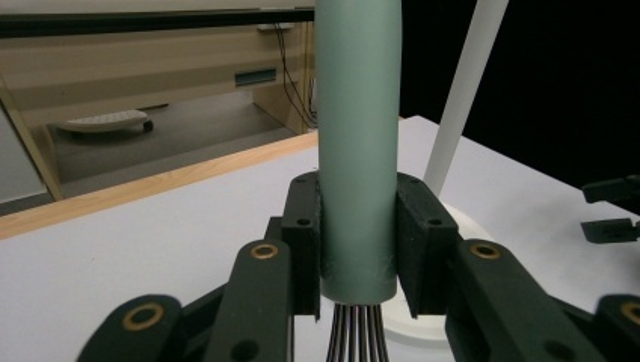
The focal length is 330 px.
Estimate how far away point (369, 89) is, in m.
0.087
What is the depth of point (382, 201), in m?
0.093
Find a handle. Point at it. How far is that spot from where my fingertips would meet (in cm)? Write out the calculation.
Where the fingertips would meet: at (348, 202), depth ≈ 11.4 cm
Handle: at (358, 136), depth ≈ 8.9 cm
Ahead = object depth − fingertip depth = 8.9 − 11.4 = -2.5 cm
Right of the fingertips ≈ 0.1 cm
Down from the fingertips ≈ -2.0 cm
Total distance = √(ahead² + right² + down²) = √((-2.5)² + 0.1² + (-2.0)²) = 3.2 cm
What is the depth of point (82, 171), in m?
1.561
